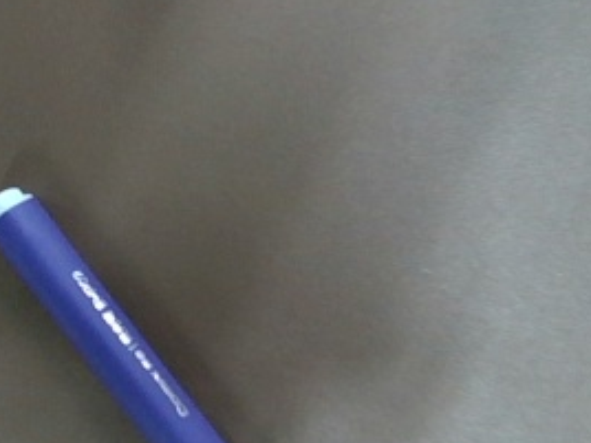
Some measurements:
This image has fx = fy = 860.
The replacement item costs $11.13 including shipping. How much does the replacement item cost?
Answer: $11.13 including shipping
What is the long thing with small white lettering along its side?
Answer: It looks like a pen or marker with a dark blue-purple barrel.
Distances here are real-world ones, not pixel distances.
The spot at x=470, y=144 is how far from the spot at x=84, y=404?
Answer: Straight line: 4.9 inches.
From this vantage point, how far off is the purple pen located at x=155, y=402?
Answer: Looks like 8.4 inches.
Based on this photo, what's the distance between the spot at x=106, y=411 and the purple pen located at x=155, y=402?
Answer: Approximately 1.1 inches.
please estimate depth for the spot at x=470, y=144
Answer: The camera is 9.0 inches from the spot at x=470, y=144.
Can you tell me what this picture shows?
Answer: A blue-purple pen or marker with white printing and a pale tip at one end lies in the lower left on a plain, slightly blurry grey-brown surface.
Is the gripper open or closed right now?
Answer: Can't tell, no gripper is visible
